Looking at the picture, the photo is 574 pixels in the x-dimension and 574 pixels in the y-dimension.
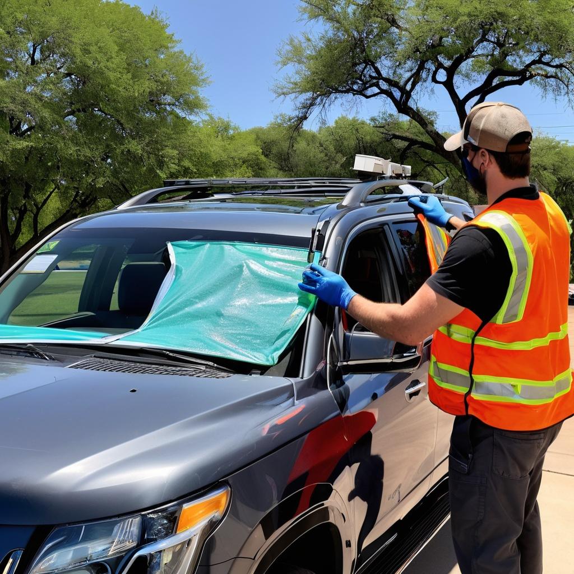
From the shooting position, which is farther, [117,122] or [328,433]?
[117,122]

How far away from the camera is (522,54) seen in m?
23.3

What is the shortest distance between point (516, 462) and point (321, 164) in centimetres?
3250

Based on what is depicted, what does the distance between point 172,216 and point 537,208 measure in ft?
5.46

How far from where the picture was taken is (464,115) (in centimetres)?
2620

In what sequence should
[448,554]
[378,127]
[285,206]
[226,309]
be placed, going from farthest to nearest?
[378,127] → [448,554] → [285,206] → [226,309]

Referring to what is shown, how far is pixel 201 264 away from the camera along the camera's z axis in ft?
9.20

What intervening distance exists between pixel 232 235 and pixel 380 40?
23.8m

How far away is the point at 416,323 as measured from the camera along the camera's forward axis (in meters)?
2.32

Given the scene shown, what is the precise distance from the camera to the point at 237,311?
259 centimetres

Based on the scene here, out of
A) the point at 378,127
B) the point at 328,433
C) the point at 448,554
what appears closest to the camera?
the point at 328,433

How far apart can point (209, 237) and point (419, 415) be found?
1.31 m

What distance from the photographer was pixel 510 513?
237 cm

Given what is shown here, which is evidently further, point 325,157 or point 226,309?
point 325,157

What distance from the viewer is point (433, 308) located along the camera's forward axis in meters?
2.28

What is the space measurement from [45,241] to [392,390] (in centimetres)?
199

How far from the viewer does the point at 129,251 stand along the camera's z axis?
10.6 feet

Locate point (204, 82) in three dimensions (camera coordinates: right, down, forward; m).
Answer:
(-3.14, -7.77, 24.61)

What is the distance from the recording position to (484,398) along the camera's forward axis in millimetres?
2375

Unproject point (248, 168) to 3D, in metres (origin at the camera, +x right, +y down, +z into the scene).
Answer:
(-2.38, -7.25, 39.59)

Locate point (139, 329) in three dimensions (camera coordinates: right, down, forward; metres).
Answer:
(-0.60, 0.17, 2.64)

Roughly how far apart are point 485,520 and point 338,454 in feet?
2.05

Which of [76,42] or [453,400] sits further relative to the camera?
[76,42]
